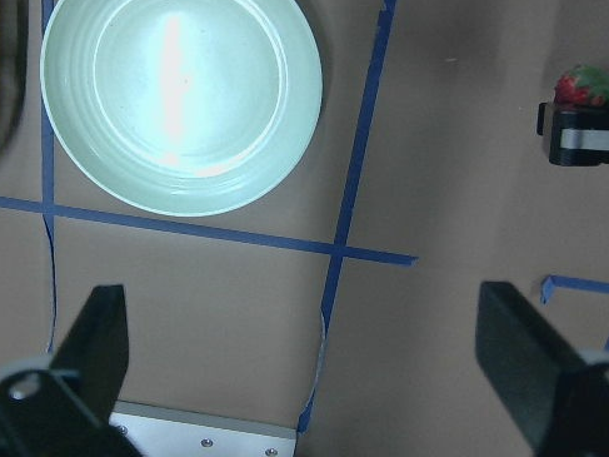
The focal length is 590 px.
Operator: Lateral shift needed to align the end effector with the plate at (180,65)? Reply in plain English.
Robot: 73 millimetres to the left, roughly.
Operator: If the hand keeps moving straight where it points, how far until the fingertips are level with the plate? Reply in plain English.
Robot: Close to 272 millimetres.
